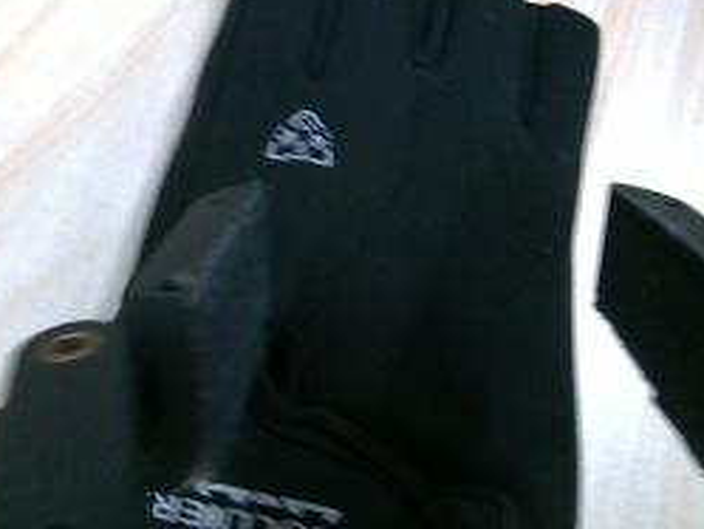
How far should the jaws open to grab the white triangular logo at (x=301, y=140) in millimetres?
15 millimeters

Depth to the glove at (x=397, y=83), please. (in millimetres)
169 millimeters

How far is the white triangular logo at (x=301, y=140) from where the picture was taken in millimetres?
158 millimeters

